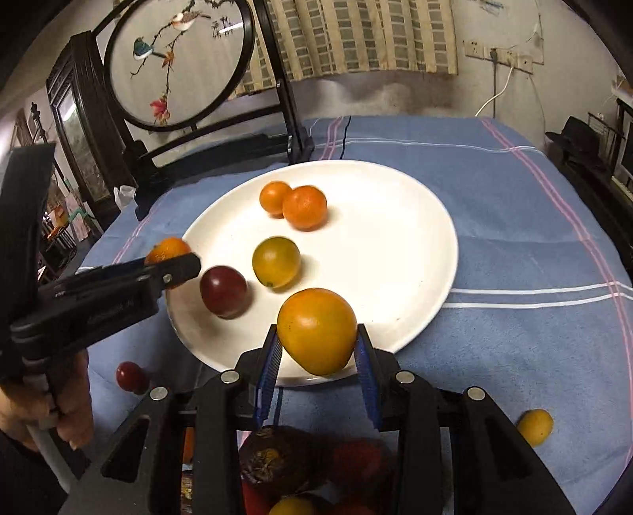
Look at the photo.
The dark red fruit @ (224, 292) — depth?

The dark red fruit @ (224, 292) sits about 16.6 cm away.

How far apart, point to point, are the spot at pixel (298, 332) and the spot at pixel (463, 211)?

About 22.2 cm.

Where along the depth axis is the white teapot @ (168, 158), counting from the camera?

I can't answer that: there isn't a white teapot in the photo.

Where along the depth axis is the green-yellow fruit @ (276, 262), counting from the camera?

The depth is 17.8 cm.

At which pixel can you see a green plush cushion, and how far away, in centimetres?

I can't spot any green plush cushion.

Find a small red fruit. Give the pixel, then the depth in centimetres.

(131, 376), 15.0 cm

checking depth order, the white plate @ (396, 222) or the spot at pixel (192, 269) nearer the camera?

Looks like the spot at pixel (192, 269).

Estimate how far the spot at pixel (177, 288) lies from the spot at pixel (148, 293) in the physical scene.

Looks like 10.4 cm.

